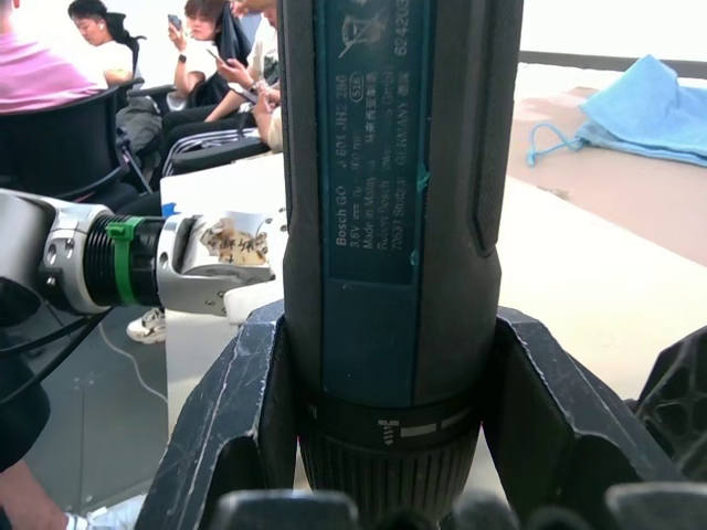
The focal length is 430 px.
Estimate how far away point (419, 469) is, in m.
0.075
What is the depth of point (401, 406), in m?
0.069
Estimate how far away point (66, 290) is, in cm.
25.5
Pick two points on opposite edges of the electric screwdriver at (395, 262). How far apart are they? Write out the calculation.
True size ≈ 3.4 cm
Edge pixels: (284, 262), (498, 262)
Apparent size = 498 − 284 = 214 px
